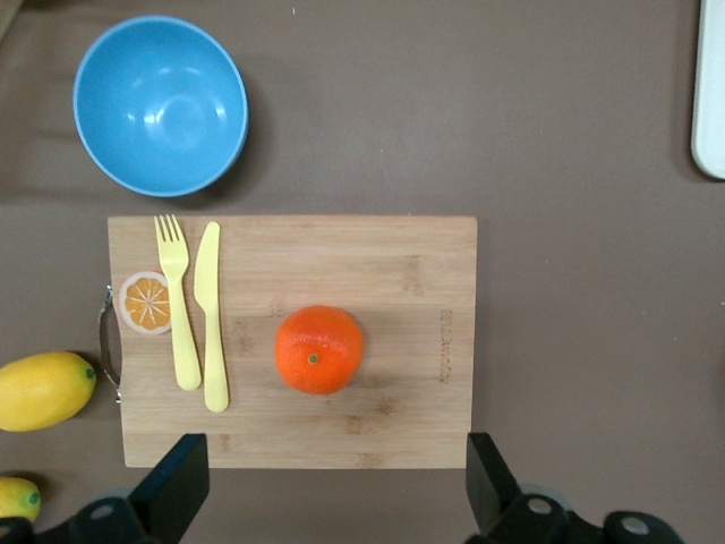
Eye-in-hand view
Tell me the distance between the camera and the lemon at <43, 391>.
1) 0.248 m 2) 0.533 m 3) 0.364 m 4) 0.169 m
3)

teleop check: sideways distance from claw to the lemon at <43, 391>?
1) 0.260 m to the right 2) 0.260 m to the left
2)

